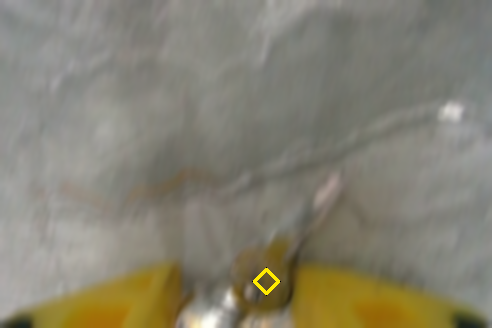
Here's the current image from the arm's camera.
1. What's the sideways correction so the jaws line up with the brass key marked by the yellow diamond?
0.006 m right
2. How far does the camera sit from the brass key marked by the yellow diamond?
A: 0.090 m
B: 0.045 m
A: 0.090 m
